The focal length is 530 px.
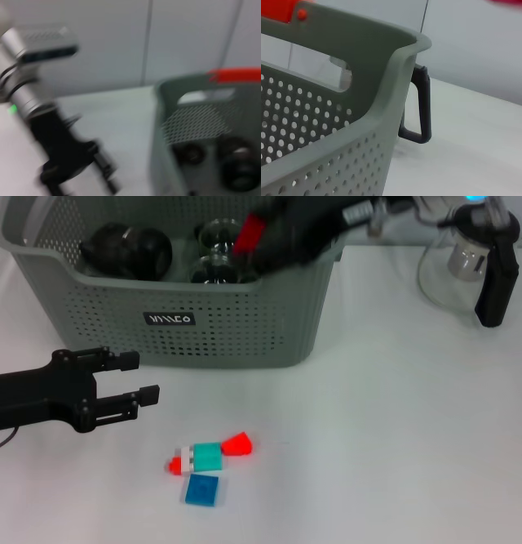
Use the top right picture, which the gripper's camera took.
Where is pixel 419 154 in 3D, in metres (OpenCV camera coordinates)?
(0.034, 0.070, 0.660)

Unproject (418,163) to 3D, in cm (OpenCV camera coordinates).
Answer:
(3.2, 7.7, 63.5)

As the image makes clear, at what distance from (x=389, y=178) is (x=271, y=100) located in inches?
7.43

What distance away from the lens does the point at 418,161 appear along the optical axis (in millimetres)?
640

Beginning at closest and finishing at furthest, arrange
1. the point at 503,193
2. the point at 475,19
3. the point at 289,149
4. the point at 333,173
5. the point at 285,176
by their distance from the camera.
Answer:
1. the point at 285,176
2. the point at 333,173
3. the point at 289,149
4. the point at 503,193
5. the point at 475,19

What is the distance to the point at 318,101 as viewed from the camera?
428mm

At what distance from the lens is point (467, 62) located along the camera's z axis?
99.6 centimetres

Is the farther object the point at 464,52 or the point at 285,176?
the point at 464,52

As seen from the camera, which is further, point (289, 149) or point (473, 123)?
point (473, 123)

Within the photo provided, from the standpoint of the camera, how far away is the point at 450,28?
0.99m

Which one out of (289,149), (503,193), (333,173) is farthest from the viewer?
(503,193)

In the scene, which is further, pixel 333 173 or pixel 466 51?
pixel 466 51

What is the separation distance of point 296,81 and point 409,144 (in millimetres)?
276

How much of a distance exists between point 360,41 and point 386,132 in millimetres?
90

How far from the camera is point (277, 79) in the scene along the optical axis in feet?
1.46

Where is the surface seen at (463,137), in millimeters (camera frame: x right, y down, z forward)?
(98, 54, 743)

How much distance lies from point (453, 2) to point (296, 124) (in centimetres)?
60.0

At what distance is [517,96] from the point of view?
0.98 meters

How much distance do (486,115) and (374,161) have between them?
0.54m

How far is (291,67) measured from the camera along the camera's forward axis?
676mm

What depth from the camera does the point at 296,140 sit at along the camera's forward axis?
443 mm

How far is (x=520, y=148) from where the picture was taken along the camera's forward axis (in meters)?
0.75

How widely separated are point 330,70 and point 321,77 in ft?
0.06
